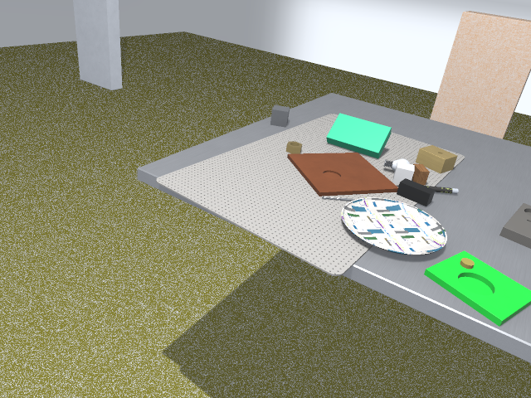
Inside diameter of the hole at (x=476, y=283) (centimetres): 5 cm
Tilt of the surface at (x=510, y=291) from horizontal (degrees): 0 deg
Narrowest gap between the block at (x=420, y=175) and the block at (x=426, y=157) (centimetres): 7 cm
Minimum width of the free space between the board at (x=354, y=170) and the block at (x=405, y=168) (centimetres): 1 cm
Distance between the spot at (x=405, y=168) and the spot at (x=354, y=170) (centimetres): 10 cm
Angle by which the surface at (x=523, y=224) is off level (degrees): 1 deg
